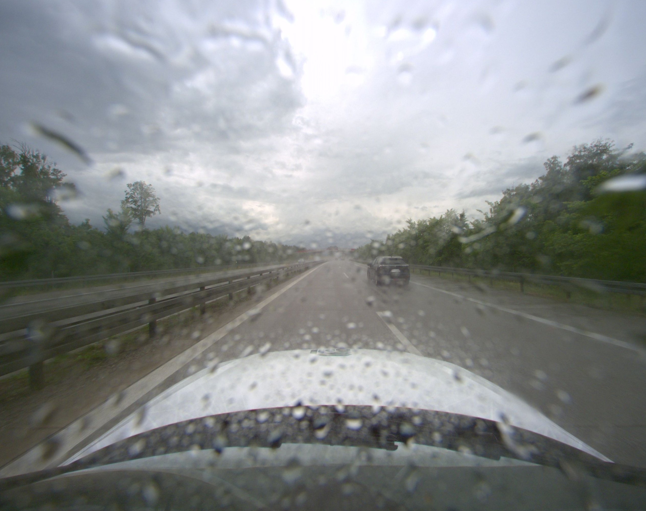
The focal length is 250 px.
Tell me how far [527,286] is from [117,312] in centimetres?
1549

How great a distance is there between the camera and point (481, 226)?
1697 cm

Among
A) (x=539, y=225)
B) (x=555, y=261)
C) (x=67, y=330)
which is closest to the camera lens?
(x=67, y=330)

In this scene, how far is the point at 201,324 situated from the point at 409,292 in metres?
8.38

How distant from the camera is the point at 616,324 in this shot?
17.1 feet

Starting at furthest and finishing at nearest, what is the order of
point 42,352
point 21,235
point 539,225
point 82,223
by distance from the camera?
point 82,223 → point 21,235 → point 539,225 → point 42,352

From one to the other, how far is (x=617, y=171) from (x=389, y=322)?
433 inches

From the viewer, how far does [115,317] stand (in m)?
3.87

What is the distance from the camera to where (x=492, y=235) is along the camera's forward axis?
15.7 m

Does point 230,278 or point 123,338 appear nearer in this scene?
point 123,338

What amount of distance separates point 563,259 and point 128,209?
3239cm

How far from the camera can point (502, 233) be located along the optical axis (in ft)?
50.0

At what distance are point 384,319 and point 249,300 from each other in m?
5.37

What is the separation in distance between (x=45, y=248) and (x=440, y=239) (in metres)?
31.6

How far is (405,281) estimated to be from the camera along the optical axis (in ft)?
36.1

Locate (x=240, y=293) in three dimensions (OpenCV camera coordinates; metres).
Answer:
(-3.83, 1.74, 11.58)

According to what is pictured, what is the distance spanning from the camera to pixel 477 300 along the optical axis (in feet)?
27.3

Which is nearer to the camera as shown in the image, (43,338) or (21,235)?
(43,338)

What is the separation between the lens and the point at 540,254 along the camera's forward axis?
45.9 feet

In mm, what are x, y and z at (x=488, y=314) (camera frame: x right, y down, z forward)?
(4136, 1436, 6074)

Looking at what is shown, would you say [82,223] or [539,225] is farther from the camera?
[82,223]

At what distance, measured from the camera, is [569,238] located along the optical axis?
1034cm

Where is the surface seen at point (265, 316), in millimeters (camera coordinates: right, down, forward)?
(-1525, 1596, 6618)
